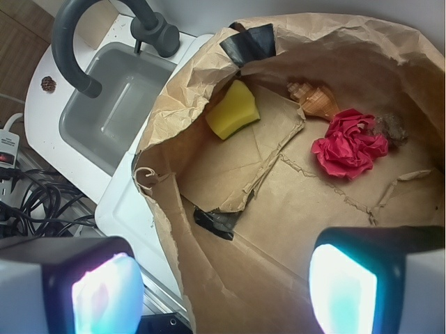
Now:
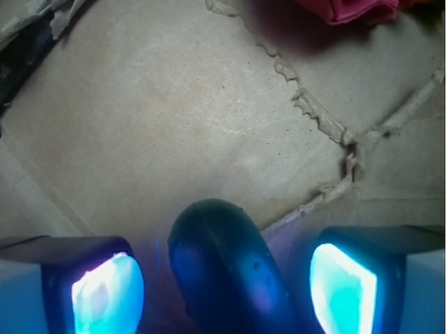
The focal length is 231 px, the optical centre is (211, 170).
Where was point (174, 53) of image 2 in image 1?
[297, 194]
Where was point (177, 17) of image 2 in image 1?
[294, 181]
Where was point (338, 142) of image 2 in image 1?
[365, 212]
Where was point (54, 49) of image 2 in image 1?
[251, 200]
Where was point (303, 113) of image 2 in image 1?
[349, 205]
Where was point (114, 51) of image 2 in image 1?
[275, 197]
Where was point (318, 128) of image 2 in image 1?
[357, 208]
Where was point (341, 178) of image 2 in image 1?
[371, 224]
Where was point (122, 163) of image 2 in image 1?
[289, 236]
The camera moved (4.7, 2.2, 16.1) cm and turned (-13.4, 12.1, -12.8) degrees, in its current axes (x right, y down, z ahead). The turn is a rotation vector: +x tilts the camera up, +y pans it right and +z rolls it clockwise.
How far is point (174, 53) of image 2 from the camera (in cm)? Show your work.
In image 1: (297, 194)
Lens distortion: small
Without the rotation = (297, 194) rotated by (13.4, -12.1, 12.8) degrees = (244, 152)
Shift in y = 152 - 53 = 99 px
Pixels from centre = 152 - 170 = -18 px
Depth = (focal length * move down - pixels from centre * move ahead) / shift = (231 * 2.2 - (-18) * 16.1) / 99 = (508.2 - (-289.8)) / 99 = 798 / 99 = 8.1 cm
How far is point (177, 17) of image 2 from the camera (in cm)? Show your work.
In image 1: (294, 181)
Lens distortion: too large to triangulate
Estimated depth: about 7.8 cm
